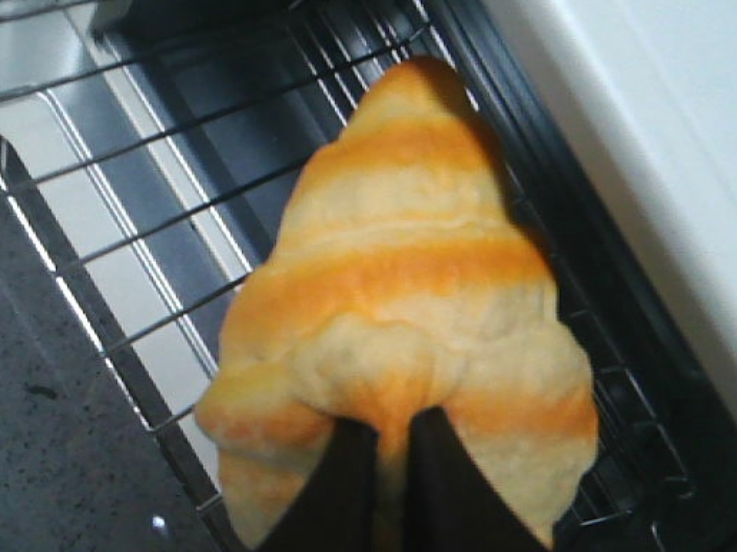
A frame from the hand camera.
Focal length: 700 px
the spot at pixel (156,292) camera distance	22.3 cm
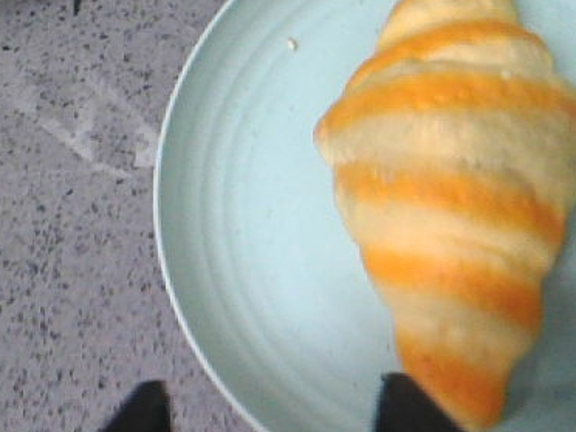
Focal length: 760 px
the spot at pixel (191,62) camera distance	26.0 cm
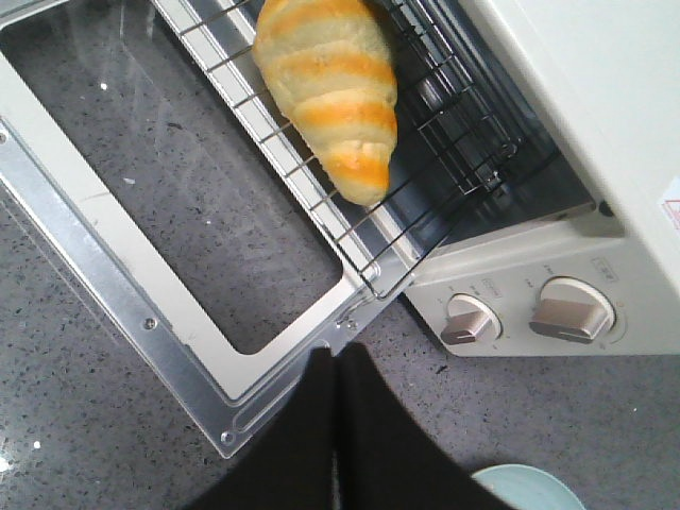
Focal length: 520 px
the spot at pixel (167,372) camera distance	27.5 cm
